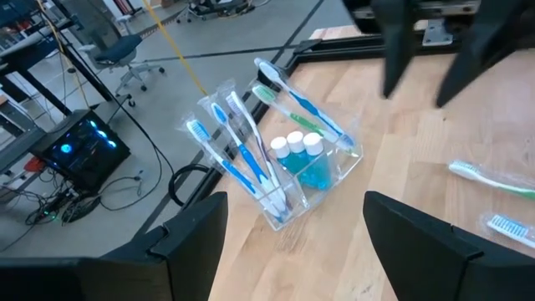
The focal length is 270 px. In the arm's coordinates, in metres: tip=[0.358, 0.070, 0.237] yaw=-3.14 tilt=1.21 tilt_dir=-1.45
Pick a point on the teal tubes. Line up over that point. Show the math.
Teal tubes: pixel (302, 150)
Going straight down, the gripper lands: below the picture
Gap right in the picture ≈ -0.015 m
Gap up in the picture ≈ 0.204 m
Picture right, in the arm's axes = (cos(yaw), sin(yaw)) = (cos(-3.14), sin(-3.14)) = (-1.000, -0.002)
Picture up, in the arm's axes = (-sin(yaw), cos(yaw)) = (0.002, -1.000)
Move = gap right × picture right + gap up × picture up = -0.015 × (-1.000, -0.002) + 0.204 × (0.002, -1.000) = (0.015, -0.204) m
New position = tip + move = (0.358, 0.070) + (0.015, -0.204) = (0.373, -0.134) m
Length of the move = √(0.015² + (-0.204)²) = 0.205 m
Already lined up (within 0.02 m)? 0.205 ≥ 0.02, so no
